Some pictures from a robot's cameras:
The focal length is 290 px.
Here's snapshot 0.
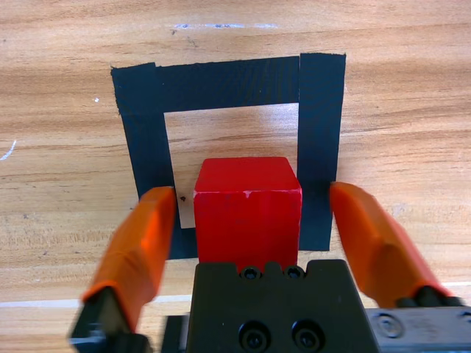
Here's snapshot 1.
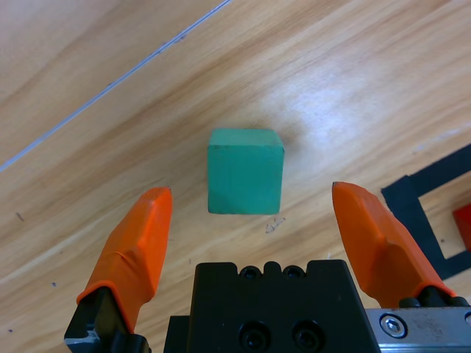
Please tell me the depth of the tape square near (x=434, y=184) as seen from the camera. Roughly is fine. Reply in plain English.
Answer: It's about 200 millimetres away.
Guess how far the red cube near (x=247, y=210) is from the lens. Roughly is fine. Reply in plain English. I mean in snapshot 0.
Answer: 109 millimetres, roughly.
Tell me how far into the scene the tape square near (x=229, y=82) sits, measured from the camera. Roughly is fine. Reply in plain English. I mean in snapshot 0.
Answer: 129 millimetres.
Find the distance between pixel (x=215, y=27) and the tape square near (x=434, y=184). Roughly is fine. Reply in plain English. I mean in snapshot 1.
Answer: The distance is about 180 millimetres.
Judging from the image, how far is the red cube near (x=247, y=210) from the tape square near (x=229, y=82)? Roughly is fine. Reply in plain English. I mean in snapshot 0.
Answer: Best guess: 59 millimetres.
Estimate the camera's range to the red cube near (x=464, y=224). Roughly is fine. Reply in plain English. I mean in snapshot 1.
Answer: Approximately 204 millimetres.
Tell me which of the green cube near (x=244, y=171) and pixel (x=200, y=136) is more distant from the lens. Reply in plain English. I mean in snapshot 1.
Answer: Pixel (x=200, y=136) is farther.
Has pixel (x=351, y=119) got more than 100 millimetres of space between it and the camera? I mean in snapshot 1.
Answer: yes
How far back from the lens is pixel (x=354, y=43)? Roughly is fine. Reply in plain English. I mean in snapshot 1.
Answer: Its depth is about 168 millimetres.
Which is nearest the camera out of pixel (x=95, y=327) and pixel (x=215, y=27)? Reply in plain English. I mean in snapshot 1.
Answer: Pixel (x=95, y=327) is nearer the lens.
